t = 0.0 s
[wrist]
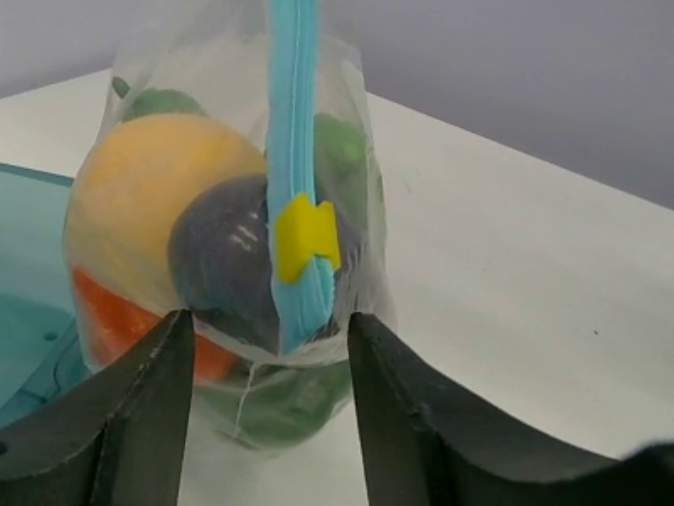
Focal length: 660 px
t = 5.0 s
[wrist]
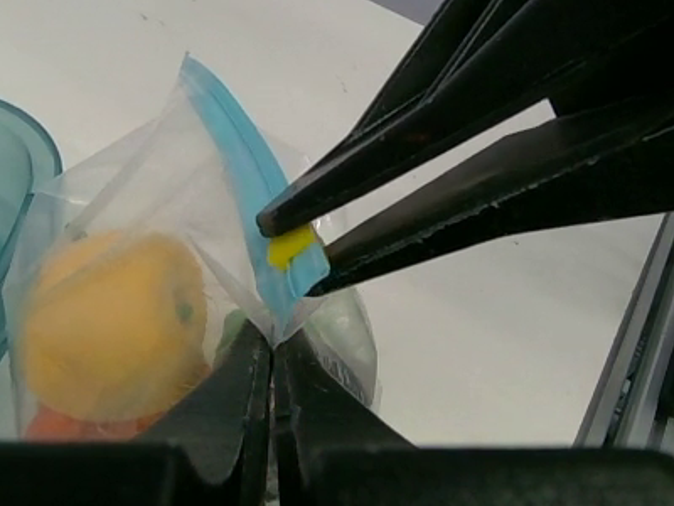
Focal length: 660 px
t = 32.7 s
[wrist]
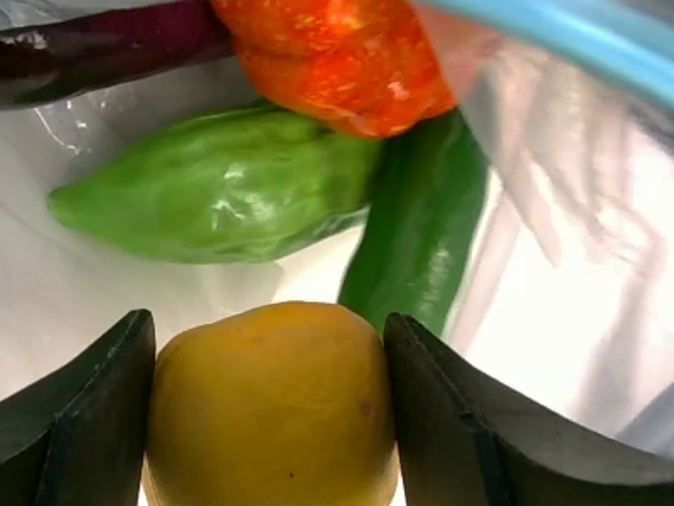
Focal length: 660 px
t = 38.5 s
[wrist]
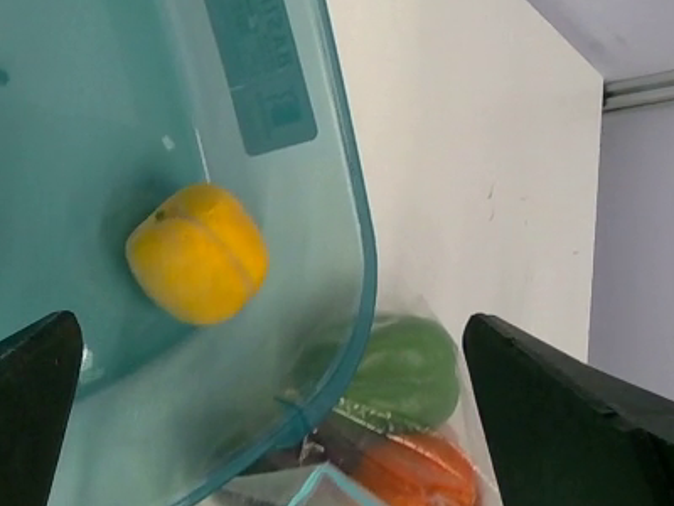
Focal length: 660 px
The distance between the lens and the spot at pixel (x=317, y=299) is 33 centimetres.
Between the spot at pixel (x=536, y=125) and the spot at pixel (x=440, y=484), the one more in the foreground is the spot at pixel (x=440, y=484).
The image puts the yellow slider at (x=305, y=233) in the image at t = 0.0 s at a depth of 13 centimetres.
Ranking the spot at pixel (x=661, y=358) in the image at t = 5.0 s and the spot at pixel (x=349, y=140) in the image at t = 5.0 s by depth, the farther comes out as the spot at pixel (x=661, y=358) in the image at t = 5.0 s.
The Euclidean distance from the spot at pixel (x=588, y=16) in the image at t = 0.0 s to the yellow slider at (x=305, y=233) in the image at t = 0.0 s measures 70 centimetres.
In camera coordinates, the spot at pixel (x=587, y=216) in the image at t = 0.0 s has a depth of 65 centimetres.
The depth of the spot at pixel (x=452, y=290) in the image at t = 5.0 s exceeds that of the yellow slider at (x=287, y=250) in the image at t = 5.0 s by 34 centimetres.
